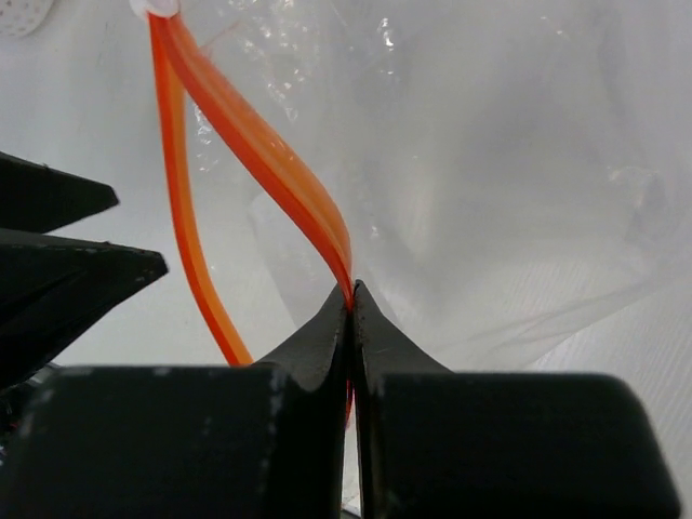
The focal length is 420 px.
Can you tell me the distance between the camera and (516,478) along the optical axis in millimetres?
30

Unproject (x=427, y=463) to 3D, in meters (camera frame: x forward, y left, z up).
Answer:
(0.030, -0.006, -0.015)

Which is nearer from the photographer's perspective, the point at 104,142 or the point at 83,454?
the point at 83,454

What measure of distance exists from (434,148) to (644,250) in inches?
6.03

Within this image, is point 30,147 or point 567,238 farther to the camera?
point 30,147

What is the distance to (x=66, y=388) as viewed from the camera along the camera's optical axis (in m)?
0.034

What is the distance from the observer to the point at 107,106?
36.3 cm

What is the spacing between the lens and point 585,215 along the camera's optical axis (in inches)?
10.95

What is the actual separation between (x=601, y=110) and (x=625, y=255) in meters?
0.095

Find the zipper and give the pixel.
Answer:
(265, 151)

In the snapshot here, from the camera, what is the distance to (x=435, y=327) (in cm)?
31.6

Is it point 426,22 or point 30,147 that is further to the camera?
point 30,147

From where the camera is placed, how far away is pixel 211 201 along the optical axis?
350mm

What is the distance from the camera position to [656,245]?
270 millimetres

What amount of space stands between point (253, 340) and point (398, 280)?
0.135 metres

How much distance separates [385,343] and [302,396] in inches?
2.21

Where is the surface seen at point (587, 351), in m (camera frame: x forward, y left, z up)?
(0.290, -0.164, -0.062)

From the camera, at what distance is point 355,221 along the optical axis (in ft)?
1.051
